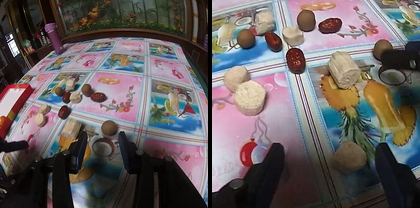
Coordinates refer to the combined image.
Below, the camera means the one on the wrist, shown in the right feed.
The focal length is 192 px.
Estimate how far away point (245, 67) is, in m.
0.188
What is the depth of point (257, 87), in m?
0.156
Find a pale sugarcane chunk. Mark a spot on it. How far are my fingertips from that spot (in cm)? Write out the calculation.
Where the fingertips would meet: at (328, 149), depth ≈ 13.1 cm
Pale sugarcane chunk: at (349, 156), depth ≈ 13.1 cm
Forward = object depth - fingertip depth = 13.1 - 13.1 = 0.0 cm
Right of the fingertips ≈ 1.5 cm
Down from the fingertips ≈ 0.6 cm
Total distance = √(forward² + right² + down²) = √(0.0² + 1.5² + 0.6²) = 1.6 cm
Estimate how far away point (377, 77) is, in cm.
19.4
